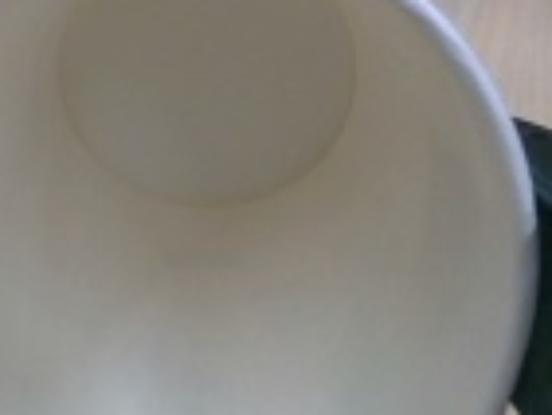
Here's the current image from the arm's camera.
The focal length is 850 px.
So how far away from us is the point at x=41, y=197 in this picture?

roughly 11.5 centimetres

So how far away from us is the point at x=444, y=88 in this picture?

roughly 9.0 centimetres

So how far away from us is the point at x=17, y=48 in this picture?

roughly 9.9 centimetres

So how far away from us is the point at x=5, y=115 in this picture?

roughly 10.3 centimetres

So how far away from us is the point at x=142, y=232 in this picture?

roughly 13.0 centimetres

So how far away from us is the point at x=115, y=185 in this picture?

roughly 13.6 centimetres

Please tell me the depth of the point at x=499, y=41 as seen from the camera.

roughly 29.2 centimetres

